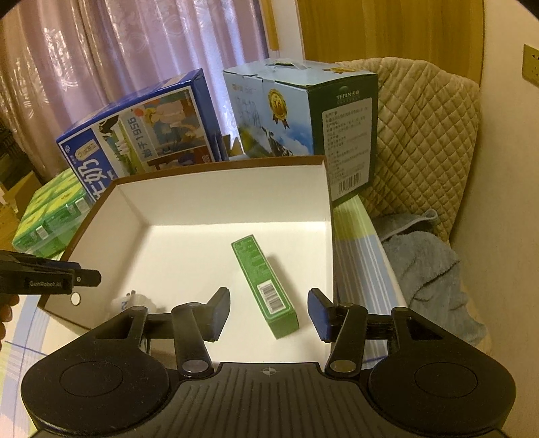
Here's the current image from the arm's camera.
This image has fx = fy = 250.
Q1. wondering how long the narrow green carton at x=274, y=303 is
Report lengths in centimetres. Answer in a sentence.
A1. The longest side of the narrow green carton at x=274, y=303 is approximately 12.6 cm.

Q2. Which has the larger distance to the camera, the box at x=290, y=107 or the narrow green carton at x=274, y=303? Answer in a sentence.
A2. Of the box at x=290, y=107 and the narrow green carton at x=274, y=303, the one sitting further away is the box.

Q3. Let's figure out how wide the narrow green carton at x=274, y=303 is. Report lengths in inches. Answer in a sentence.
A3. Width-wise, the narrow green carton at x=274, y=303 comes in at 1.2 in.

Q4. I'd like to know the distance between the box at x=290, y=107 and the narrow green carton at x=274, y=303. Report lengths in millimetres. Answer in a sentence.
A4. Between the box at x=290, y=107 and the narrow green carton at x=274, y=303, the distance is 236 mm.

